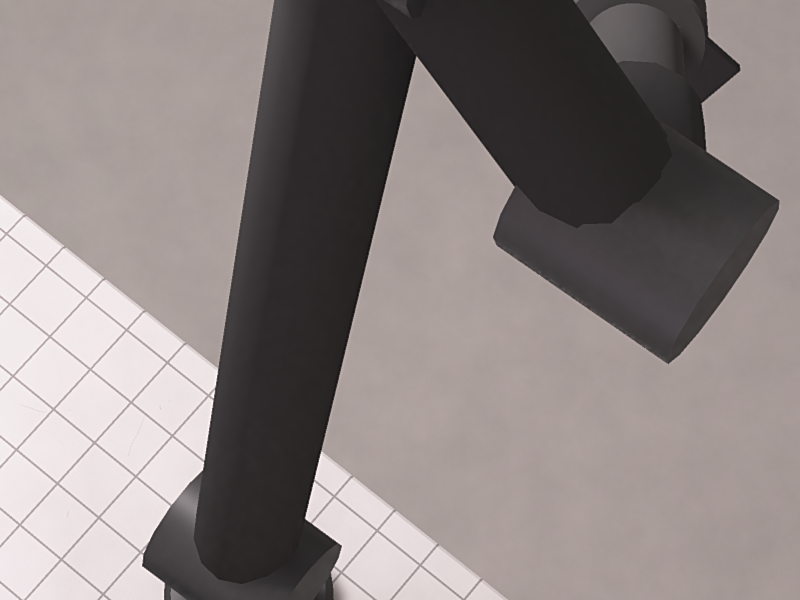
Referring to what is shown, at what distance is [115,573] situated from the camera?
1389mm

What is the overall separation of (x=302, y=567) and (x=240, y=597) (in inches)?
1.36

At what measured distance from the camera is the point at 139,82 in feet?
7.33

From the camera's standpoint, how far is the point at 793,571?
2.08m

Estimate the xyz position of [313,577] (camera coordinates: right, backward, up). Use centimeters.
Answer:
(-4.4, -127.0, -14.1)

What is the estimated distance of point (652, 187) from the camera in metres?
0.86

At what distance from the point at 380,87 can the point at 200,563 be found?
0.44 meters

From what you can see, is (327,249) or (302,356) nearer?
(327,249)

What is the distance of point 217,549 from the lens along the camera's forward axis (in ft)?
4.02

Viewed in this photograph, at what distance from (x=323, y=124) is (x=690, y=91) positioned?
0.14 m

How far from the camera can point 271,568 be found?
124.0 centimetres

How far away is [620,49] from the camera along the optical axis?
0.96 m

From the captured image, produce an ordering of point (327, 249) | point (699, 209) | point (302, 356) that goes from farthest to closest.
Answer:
point (302, 356) → point (327, 249) → point (699, 209)

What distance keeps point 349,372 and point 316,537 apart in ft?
2.88

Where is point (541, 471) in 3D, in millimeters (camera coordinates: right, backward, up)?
(120, -2112, -145)

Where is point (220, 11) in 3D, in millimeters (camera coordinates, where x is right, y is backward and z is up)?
(-163, -2261, 261)

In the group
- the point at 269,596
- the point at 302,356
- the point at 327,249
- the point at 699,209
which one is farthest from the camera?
the point at 269,596

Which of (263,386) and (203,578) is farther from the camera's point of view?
(203,578)

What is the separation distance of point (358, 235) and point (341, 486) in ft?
1.49

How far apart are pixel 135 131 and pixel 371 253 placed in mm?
240

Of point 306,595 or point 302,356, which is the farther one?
point 306,595

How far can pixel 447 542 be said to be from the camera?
6.852 ft

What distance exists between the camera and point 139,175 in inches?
86.73
